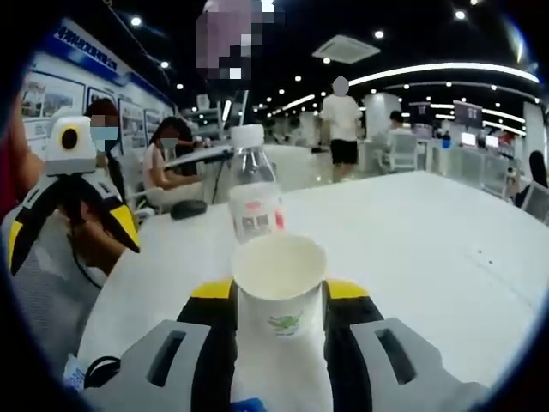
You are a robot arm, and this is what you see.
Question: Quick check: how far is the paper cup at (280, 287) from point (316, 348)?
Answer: 8.2 cm

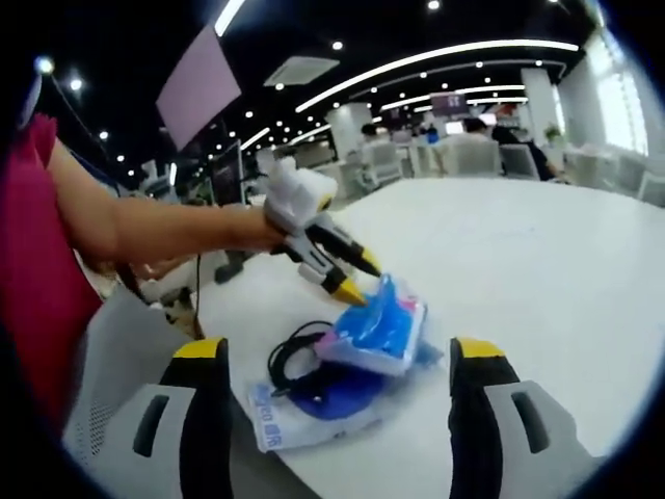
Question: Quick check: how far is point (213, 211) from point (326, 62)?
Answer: 349.0 cm

